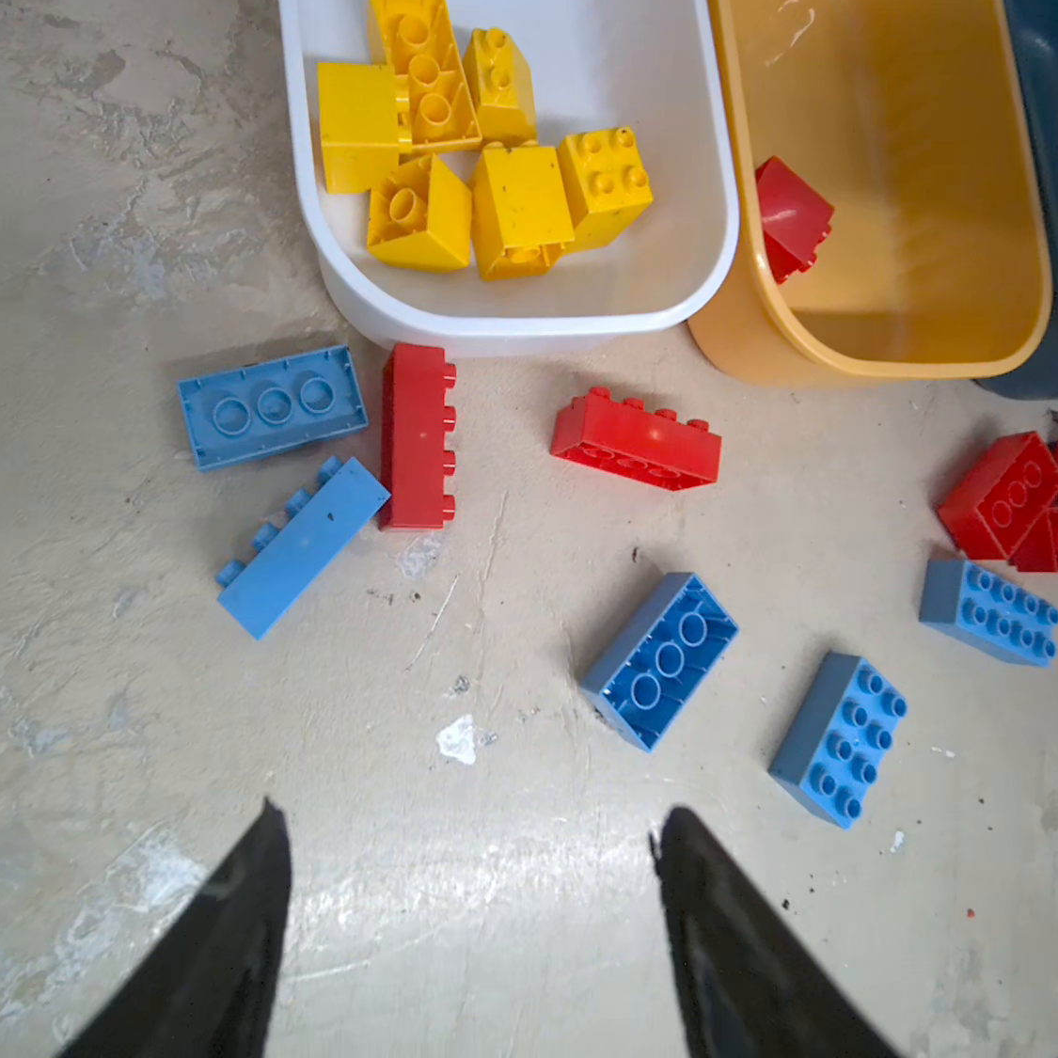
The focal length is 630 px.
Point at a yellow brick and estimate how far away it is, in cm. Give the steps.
Location: (600, 158)
Edges: (565, 194), (649, 181)
Span in pixels = √((649 − 565)² + (194 − 181)²) = 85 px
True span ≈ 3.5 cm
Depth = focal length × true span / span in pixels = 630 × 3.5 / 85 = 25.9 cm
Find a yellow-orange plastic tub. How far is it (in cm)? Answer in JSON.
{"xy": [863, 44], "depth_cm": 34.9}
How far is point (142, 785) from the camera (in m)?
0.219
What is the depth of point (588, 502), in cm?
27.8
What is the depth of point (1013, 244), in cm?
29.4
